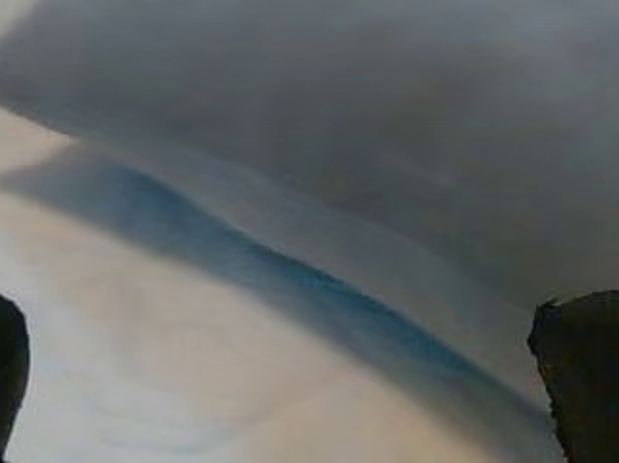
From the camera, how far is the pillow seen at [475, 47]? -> 21 centimetres.
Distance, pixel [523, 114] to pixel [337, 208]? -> 7 centimetres.
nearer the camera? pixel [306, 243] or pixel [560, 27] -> Pixel [560, 27].
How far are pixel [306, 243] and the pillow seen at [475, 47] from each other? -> 9 centimetres.
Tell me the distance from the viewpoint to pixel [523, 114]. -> 20 centimetres.
